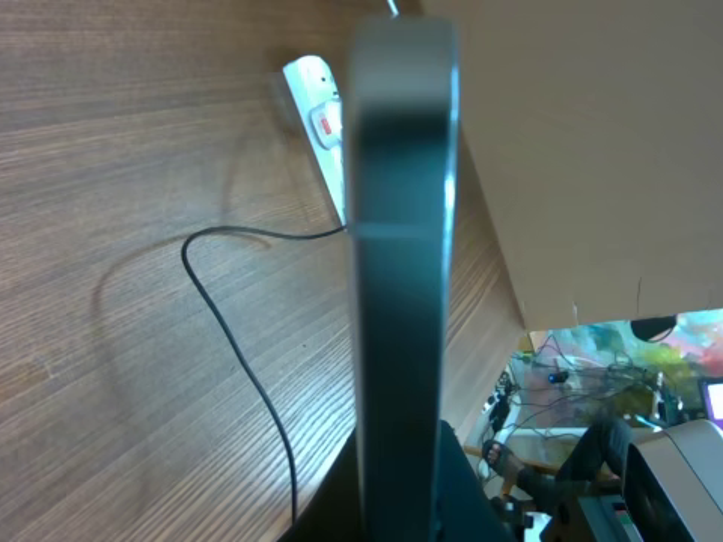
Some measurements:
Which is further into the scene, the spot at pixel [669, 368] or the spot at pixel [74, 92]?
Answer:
the spot at pixel [669, 368]
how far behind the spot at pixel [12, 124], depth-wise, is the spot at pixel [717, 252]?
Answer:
about 37.5 centimeters
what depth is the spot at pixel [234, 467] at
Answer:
about 43.4 centimeters
